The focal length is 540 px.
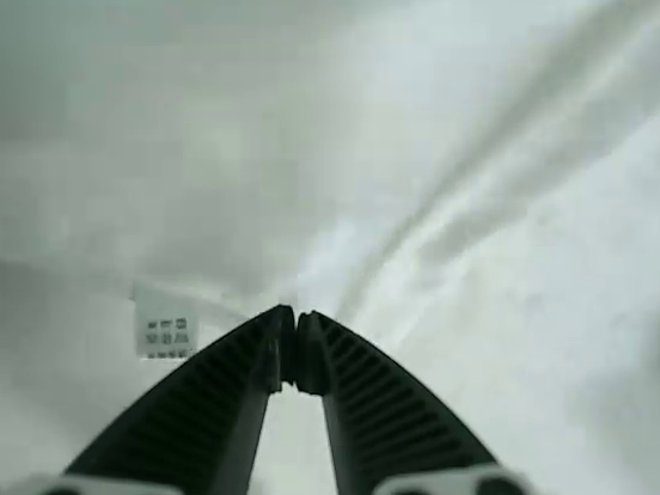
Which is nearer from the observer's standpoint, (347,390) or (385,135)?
(347,390)

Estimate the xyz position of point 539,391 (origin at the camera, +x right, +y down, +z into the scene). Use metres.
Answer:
(0.075, 0.051, 0.192)

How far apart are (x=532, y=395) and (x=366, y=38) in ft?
0.45

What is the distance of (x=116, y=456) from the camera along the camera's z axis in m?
0.09

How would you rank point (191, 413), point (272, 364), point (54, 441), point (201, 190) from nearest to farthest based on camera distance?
1. point (191, 413)
2. point (272, 364)
3. point (201, 190)
4. point (54, 441)

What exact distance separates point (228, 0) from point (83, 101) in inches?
1.94

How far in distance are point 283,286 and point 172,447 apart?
8.9 centimetres

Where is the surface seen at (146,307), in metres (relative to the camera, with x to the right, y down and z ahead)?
(-0.063, 0.021, 0.185)

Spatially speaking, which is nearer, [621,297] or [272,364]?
[272,364]

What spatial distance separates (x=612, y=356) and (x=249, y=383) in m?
0.13

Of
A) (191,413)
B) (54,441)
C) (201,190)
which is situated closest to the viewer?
(191,413)

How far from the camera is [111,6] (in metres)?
0.13

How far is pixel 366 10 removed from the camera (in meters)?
0.13

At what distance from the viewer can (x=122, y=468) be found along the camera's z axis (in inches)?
3.29

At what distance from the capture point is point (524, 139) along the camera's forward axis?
0.14m

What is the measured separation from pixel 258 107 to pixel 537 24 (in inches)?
2.76

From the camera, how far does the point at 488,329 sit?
0.581 ft

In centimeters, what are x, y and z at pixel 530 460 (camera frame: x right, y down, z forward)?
(8.0, 8.5, 21.5)

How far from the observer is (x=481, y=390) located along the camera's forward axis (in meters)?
0.19

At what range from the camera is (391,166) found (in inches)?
5.84

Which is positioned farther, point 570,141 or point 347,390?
point 570,141

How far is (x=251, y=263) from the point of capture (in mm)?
170

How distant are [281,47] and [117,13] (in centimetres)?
4.1
